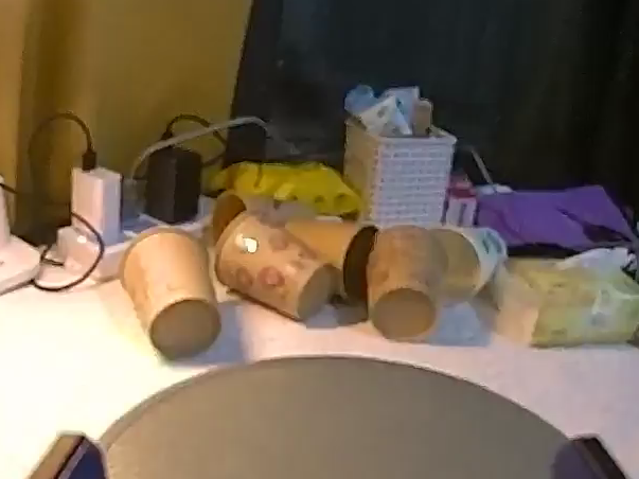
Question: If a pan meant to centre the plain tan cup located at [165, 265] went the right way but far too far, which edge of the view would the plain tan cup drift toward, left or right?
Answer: right

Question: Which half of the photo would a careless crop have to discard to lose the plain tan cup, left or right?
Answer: left

